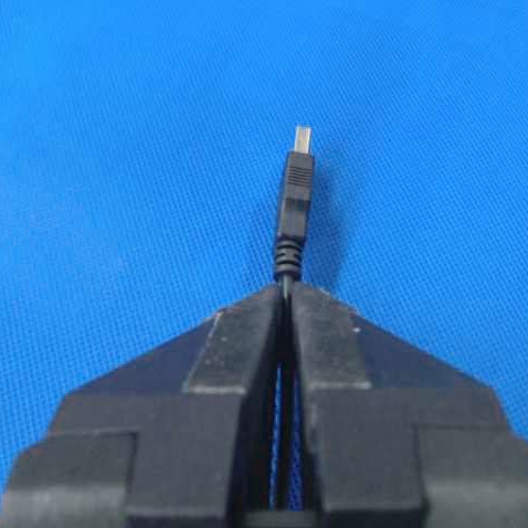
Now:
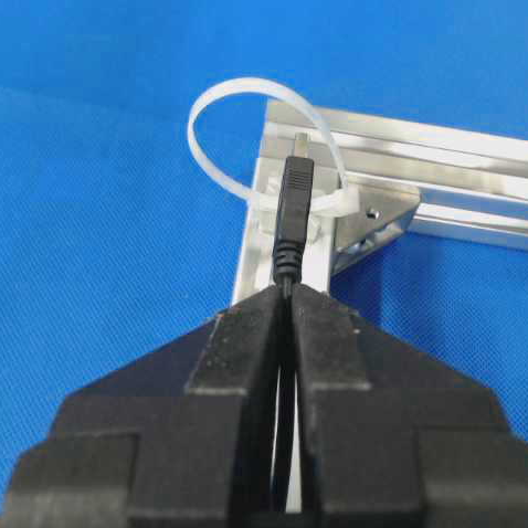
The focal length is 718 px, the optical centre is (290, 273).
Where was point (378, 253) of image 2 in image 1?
out of view
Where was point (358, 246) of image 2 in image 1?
out of view
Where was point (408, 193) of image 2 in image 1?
out of view
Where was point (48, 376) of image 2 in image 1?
out of view
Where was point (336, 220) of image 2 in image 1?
out of view
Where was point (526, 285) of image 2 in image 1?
out of view
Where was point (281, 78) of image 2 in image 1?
out of view
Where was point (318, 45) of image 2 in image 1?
out of view
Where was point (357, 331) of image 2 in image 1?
on the gripper
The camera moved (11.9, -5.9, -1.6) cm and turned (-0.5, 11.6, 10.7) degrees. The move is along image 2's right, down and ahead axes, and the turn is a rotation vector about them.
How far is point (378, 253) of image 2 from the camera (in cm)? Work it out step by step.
Same point in image 1: out of view, so can't triangulate
Estimated depth ≈ 26.0 cm
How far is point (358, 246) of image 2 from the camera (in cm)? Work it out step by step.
Same point in image 1: out of view, so can't triangulate
Estimated depth ≈ 24.1 cm
